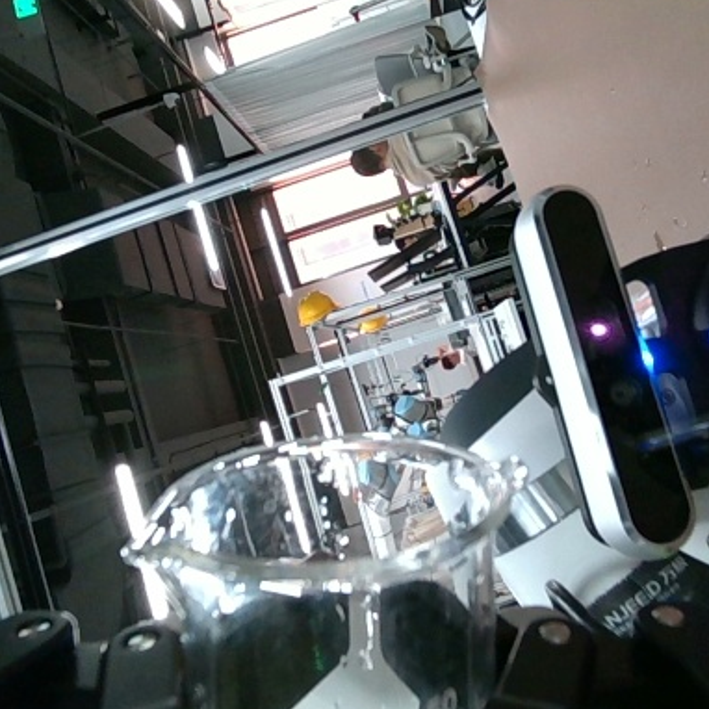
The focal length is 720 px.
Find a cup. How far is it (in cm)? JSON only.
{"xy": [331, 596], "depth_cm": 9.9}
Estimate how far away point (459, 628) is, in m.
0.104
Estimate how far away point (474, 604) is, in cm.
10.6
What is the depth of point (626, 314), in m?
0.178
